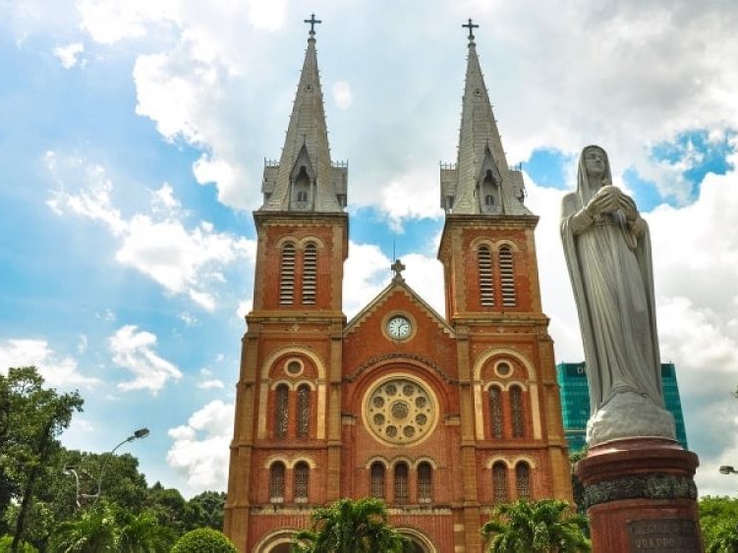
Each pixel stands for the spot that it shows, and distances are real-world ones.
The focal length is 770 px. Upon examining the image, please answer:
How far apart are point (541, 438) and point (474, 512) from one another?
4.27 meters

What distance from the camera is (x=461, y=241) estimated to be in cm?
3529

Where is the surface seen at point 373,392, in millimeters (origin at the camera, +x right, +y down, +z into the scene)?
(210, 4807, 31769)

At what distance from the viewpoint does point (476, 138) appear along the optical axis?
39167 mm

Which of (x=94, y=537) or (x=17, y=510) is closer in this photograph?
(x=94, y=537)

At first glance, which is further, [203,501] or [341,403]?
[203,501]

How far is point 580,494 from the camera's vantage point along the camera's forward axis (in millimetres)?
46905

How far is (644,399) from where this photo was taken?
881 cm

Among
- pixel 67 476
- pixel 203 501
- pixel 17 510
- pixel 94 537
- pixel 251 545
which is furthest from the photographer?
pixel 203 501

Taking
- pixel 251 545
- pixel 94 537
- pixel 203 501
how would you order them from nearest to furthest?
pixel 94 537 → pixel 251 545 → pixel 203 501

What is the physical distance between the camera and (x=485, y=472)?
2995 centimetres

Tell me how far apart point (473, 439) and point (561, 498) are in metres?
3.99

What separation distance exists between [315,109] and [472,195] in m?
9.77

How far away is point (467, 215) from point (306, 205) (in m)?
7.57

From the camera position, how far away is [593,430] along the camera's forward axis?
8.93 meters

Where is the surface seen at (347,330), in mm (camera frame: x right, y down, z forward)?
(-920, 2316, 32873)

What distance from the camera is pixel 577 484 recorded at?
46536 mm

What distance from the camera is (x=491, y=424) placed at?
3111 cm

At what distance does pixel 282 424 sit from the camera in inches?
1210

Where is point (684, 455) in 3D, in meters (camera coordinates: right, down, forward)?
(3.40, 1.93, 8.18)

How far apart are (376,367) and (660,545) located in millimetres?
24421

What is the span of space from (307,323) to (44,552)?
15512 mm

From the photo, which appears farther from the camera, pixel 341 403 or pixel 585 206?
pixel 341 403
